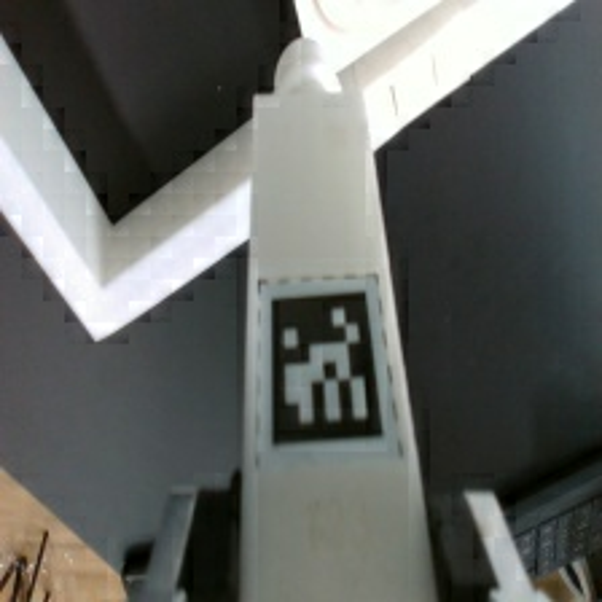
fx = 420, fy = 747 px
How far does pixel (68, 350) sit from pixel (114, 159)?
[A] 6.9 centimeters
[B] 4.6 centimeters
[C] 3.1 centimeters
[D] 10.3 centimeters
D
Give me the depth of pixel (98, 178).
[A] 15.5 centimeters
[B] 24.3 centimeters
[C] 59.7 centimeters
[D] 38.1 centimeters
B
Report the point-to-point distance between pixel (468, 63) and pixel (14, 33).
[A] 34.7 centimeters
[B] 22.0 centimeters
B
distance camera pixel (468, 63)
[A] 20.7 centimeters
[B] 95.3 centimeters
[C] 57.3 centimeters
[D] 34.5 centimeters
A
At what distance from the camera does pixel (68, 350) appear?
[A] 70.5 centimeters
[B] 108.8 centimeters
[C] 29.6 centimeters
[D] 45.7 centimeters
C
Now determine: pixel (14, 33) or pixel (444, 256), which is farther from the camera?
[A] pixel (14, 33)
[B] pixel (444, 256)
B
Estimate the distance from the camera to pixel (520, 151).
[A] 12.2 centimeters
[B] 18.2 centimeters
[C] 27.0 centimeters
C
